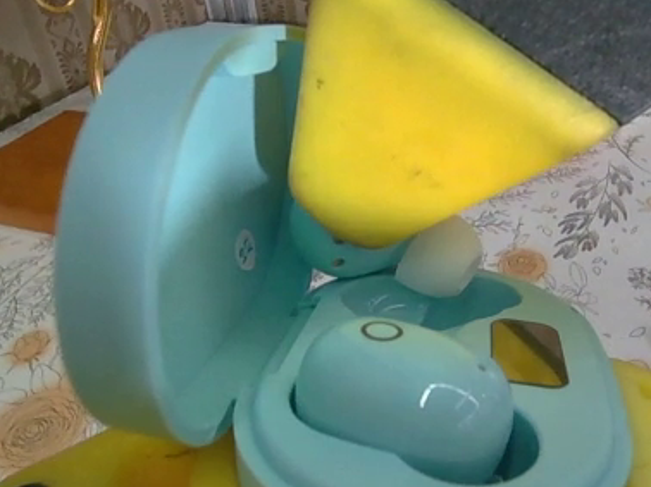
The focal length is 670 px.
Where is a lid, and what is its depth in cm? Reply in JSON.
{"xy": [181, 277], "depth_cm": 6.3}
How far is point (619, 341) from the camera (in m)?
0.318
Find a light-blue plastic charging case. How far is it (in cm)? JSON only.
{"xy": [188, 312], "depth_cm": 6.4}
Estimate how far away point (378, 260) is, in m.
0.092
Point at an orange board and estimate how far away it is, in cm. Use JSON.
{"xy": [12, 188], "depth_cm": 43.6}
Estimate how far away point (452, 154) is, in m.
0.072
